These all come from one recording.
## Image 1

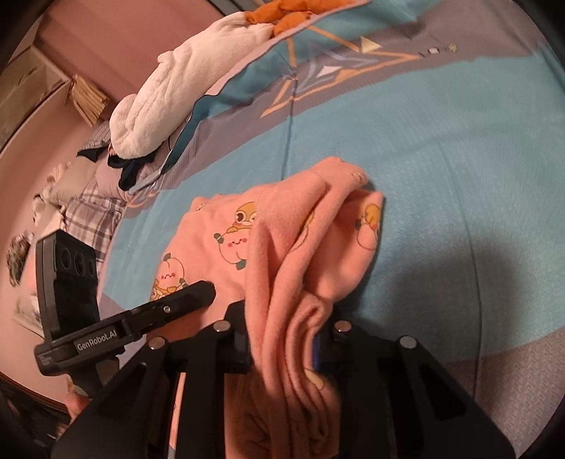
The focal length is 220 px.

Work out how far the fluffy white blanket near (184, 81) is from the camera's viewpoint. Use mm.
363mm
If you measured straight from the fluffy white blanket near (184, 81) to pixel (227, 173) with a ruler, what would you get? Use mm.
321mm
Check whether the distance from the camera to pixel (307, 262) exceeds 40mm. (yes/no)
yes
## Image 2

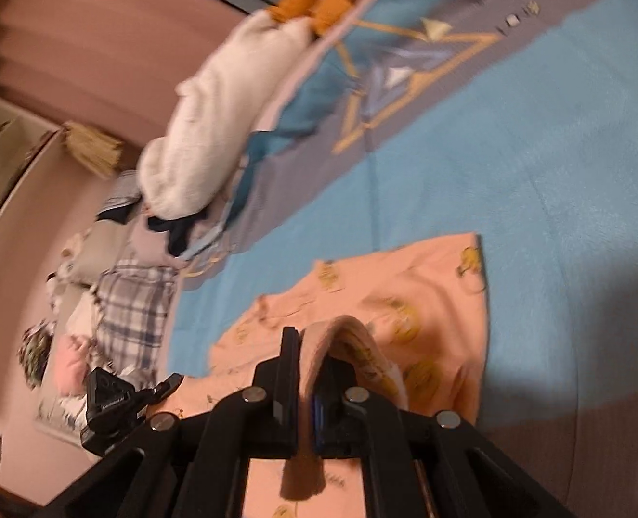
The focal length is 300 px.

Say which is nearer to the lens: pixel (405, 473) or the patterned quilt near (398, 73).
pixel (405, 473)
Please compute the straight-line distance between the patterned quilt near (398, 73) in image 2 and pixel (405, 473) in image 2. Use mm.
369mm
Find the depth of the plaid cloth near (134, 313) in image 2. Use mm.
848mm
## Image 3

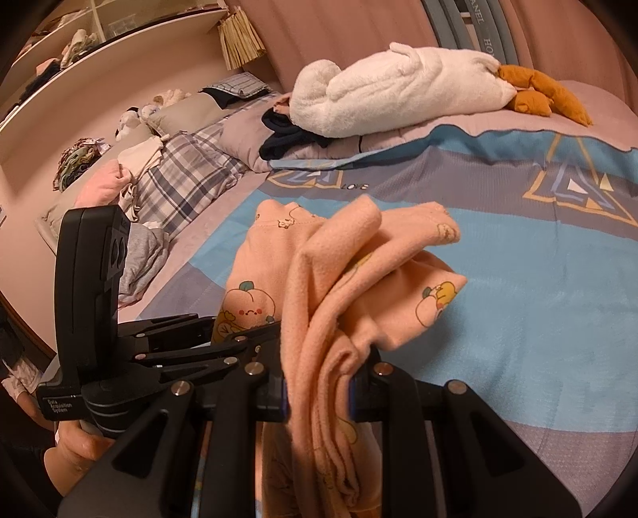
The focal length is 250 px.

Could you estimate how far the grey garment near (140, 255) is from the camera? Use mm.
511mm
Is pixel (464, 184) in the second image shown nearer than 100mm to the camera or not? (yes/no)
no
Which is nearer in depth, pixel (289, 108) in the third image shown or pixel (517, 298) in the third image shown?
pixel (517, 298) in the third image shown
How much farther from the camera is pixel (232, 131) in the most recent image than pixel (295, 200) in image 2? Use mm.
391mm
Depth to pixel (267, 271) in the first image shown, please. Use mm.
85mm
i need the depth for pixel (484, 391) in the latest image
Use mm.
134mm
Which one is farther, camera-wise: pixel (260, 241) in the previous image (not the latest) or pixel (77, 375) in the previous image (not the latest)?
pixel (77, 375) in the previous image (not the latest)
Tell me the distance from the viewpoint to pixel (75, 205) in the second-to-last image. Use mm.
1273mm
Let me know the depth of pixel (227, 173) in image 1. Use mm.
260mm
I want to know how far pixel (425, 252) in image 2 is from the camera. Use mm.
166mm
